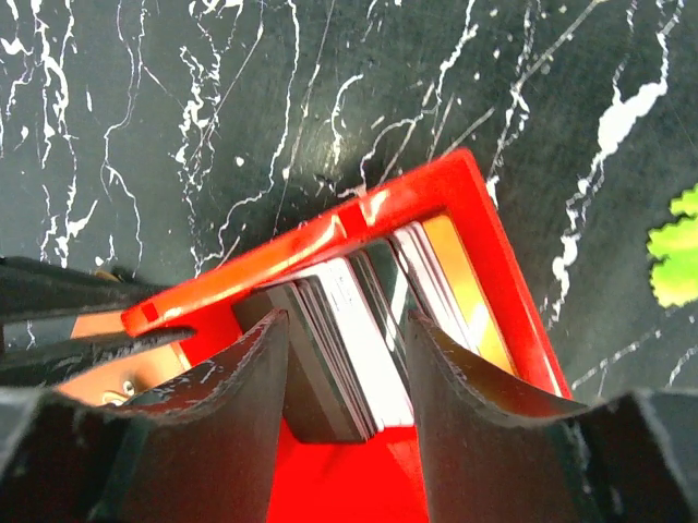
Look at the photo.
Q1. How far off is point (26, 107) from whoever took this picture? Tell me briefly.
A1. Point (26, 107) appears at a camera distance of 25.6 cm.

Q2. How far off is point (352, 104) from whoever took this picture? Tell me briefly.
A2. Point (352, 104) appears at a camera distance of 19.1 cm.

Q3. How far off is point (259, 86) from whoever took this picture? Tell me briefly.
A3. Point (259, 86) appears at a camera distance of 20.3 cm.

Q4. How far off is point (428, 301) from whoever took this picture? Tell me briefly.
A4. Point (428, 301) appears at a camera distance of 18.0 cm.

